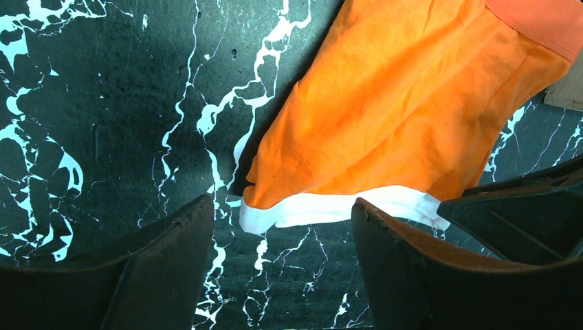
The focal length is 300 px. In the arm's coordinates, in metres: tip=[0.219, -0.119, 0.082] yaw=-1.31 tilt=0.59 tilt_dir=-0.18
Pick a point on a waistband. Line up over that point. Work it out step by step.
Waistband: pixel (547, 20)
Spot straight below the gripper: (267, 179)
Error right in the image ≈ 0.195 m
Error up in the image ≈ 0.095 m
Image right, in the arm's axes = (cos(yaw), sin(yaw)) = (cos(-1.31), sin(-1.31)) = (0.258, -0.966)
Image up, in the arm's axes = (-sin(yaw), cos(yaw)) = (0.966, 0.258)
Move = error right · image right + error up · image up = 0.195 · (0.258, -0.966) + 0.095 · (0.966, 0.258) = (0.142, -0.164) m
New position = tip + move = (0.219, -0.119) + (0.142, -0.164) = (0.361, -0.283) m
Distance to move = √(0.142² + (-0.164)²) = 0.217 m
Lined up already (within 0.02 m)? 0.217 ≥ 0.02, so no
